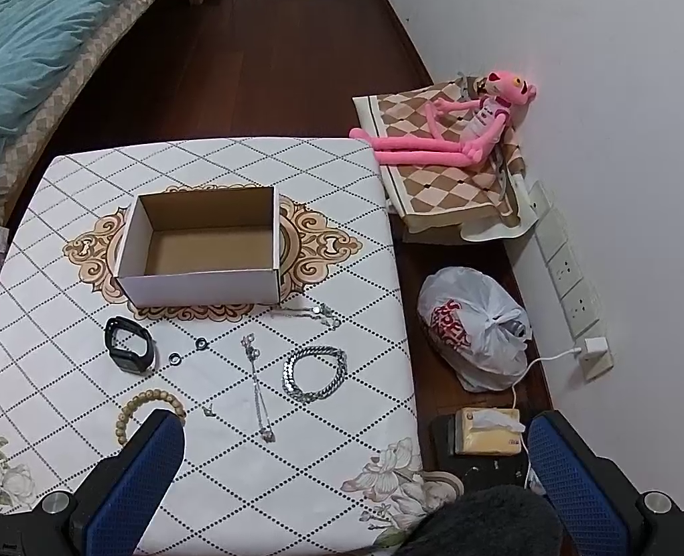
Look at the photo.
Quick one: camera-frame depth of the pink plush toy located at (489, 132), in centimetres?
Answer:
That's 83.8 centimetres.
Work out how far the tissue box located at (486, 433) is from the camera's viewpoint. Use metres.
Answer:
Approximately 0.746 metres.
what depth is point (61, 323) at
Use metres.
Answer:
I'd say 0.430 metres.
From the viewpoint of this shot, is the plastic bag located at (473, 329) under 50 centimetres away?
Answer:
no
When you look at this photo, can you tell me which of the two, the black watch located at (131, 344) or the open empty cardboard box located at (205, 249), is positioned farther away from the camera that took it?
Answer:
The open empty cardboard box is deeper.
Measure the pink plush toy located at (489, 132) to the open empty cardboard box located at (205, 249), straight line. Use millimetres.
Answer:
665 millimetres or so.
